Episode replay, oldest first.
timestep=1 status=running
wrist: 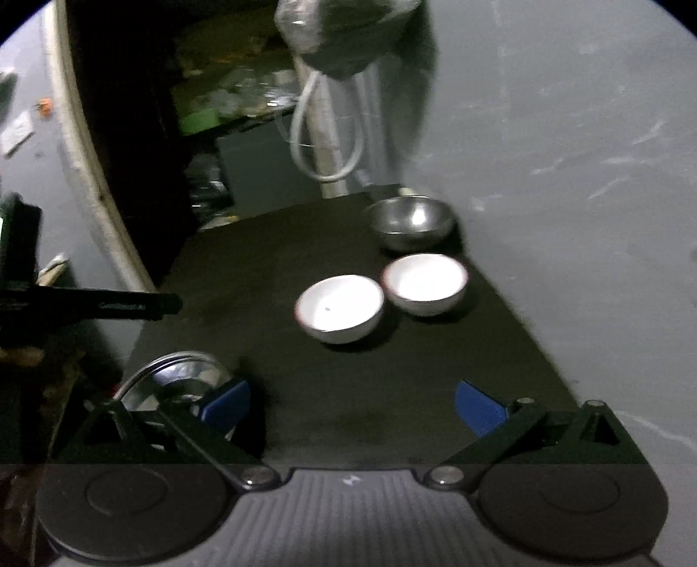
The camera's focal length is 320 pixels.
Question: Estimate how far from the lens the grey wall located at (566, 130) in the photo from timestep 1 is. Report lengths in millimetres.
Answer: 186 millimetres

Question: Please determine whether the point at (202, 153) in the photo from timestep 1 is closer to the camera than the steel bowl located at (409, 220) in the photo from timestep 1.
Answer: No

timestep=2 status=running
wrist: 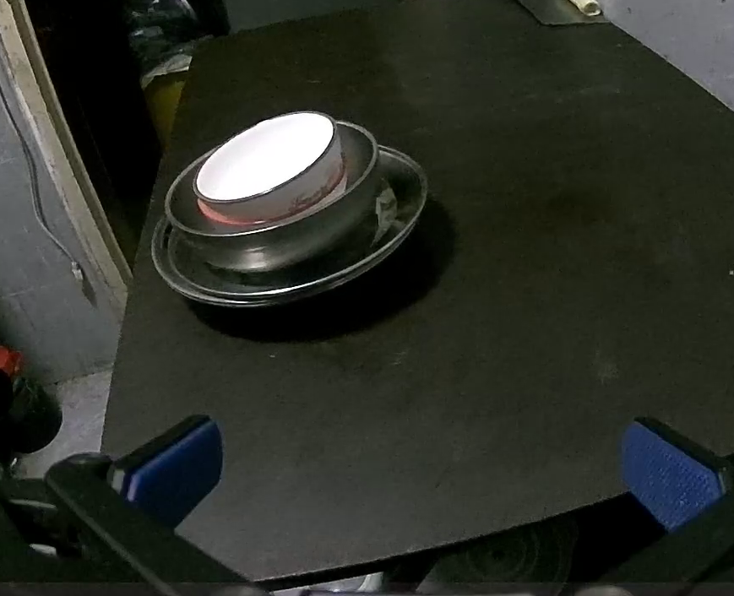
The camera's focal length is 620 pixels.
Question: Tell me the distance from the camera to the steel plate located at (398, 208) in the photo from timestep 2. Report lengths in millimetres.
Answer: 362 millimetres

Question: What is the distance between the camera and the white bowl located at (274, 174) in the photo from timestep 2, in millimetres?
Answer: 330 millimetres

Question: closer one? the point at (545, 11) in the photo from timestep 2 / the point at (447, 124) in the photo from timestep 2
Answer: The point at (447, 124) in the photo from timestep 2

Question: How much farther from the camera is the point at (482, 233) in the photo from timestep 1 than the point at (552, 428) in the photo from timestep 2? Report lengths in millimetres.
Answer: 113 millimetres

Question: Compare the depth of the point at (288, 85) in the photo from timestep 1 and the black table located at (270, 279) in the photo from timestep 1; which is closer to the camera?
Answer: The black table located at (270, 279) in the photo from timestep 1

